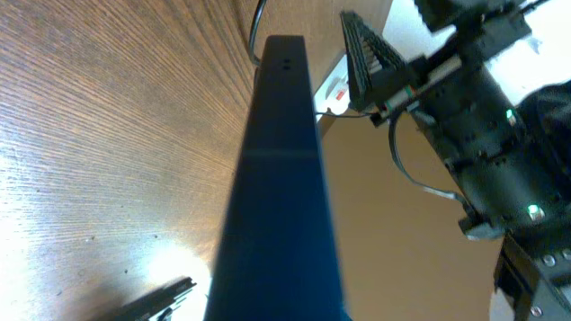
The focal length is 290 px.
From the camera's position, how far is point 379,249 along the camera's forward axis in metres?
0.854

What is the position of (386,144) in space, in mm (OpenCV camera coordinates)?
(318, -51, 919)

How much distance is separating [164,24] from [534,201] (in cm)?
25.8

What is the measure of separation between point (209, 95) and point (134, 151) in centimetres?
8.0

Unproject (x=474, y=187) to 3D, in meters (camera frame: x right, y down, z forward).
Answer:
(0.133, 0.019, 0.204)

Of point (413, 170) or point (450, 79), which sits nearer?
point (450, 79)

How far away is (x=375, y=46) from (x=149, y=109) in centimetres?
19.2

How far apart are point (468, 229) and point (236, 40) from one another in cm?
23.9

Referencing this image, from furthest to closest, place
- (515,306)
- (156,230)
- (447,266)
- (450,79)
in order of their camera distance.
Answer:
(447,266)
(156,230)
(515,306)
(450,79)

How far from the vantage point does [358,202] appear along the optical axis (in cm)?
89.4

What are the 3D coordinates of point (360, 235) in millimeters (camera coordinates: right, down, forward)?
(224, 224, 872)

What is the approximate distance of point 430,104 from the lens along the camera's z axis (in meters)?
0.204

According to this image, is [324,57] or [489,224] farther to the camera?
[324,57]

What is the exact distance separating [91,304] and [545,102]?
1.443 feet

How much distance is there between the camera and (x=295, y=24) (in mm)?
321

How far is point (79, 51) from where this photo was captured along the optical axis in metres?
0.145

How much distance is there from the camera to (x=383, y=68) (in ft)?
0.822

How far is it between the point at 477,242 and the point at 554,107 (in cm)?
76.9

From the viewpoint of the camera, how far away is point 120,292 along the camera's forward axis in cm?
35.2

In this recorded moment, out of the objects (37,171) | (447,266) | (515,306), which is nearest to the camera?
(37,171)

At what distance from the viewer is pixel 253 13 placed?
0.801 ft

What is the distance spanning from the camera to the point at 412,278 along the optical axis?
82.3cm

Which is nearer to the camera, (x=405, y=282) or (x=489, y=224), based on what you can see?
(x=489, y=224)
